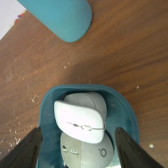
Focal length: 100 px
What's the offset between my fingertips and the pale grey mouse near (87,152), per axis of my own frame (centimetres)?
right: 1.8 centimetres / down: 8.8 centimetres / forward: 3.2 centimetres
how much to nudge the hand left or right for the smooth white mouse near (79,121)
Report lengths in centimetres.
right: 0.5 centimetres
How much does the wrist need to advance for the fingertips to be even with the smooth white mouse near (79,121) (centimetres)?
4.7 centimetres
